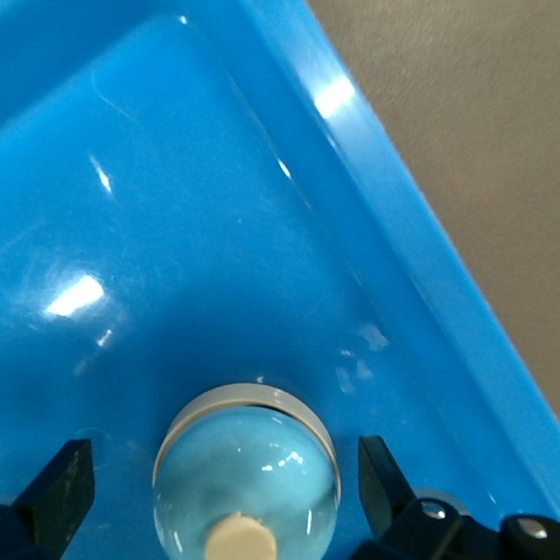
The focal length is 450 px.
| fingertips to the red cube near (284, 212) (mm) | not in the image |
| the light blue bell near (249, 478) distance (gripper tips) (mm) | 40 |
| tray pixel | (405, 235) |
